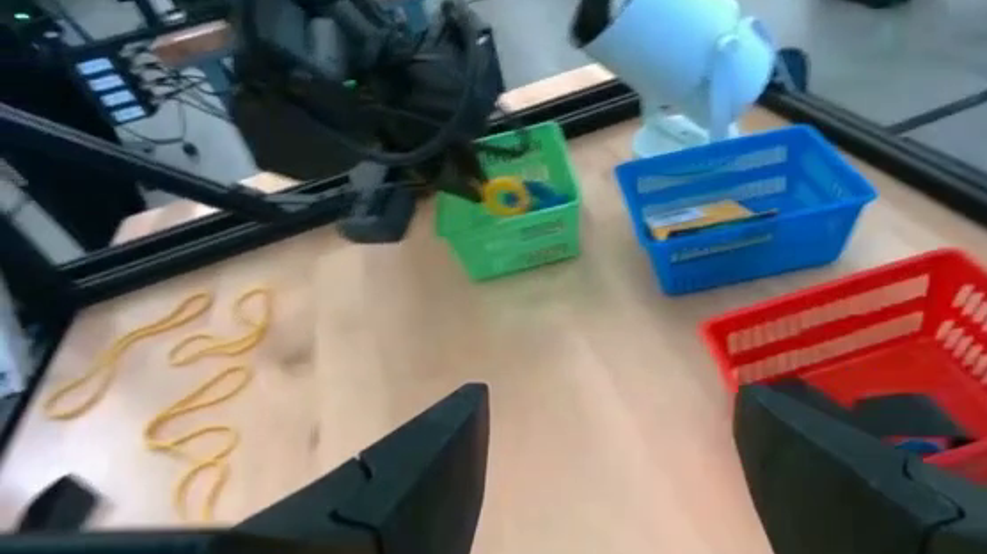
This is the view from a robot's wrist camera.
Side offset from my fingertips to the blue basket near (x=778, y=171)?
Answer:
Best guess: 15.9 cm to the right.
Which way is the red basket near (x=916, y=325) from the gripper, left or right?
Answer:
Right, as far as I can tell.
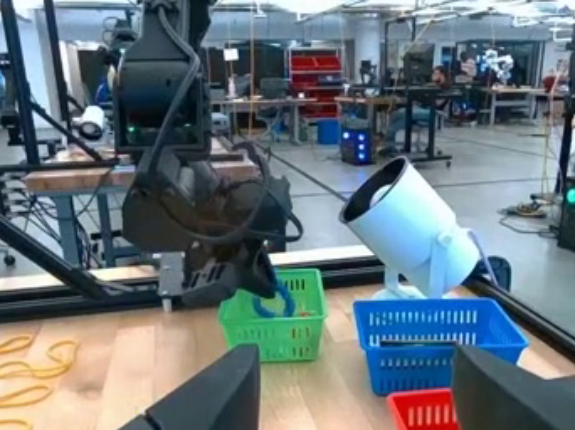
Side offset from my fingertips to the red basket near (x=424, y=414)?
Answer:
Best guess: 7.5 cm to the right.
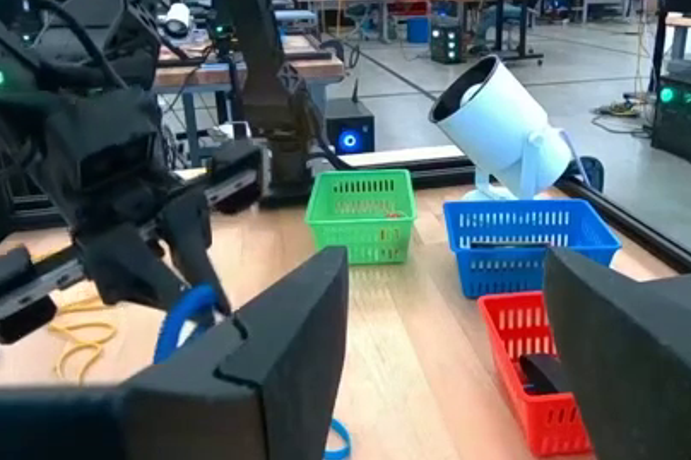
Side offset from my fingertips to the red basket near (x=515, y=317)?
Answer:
Best guess: 7.5 cm to the right.
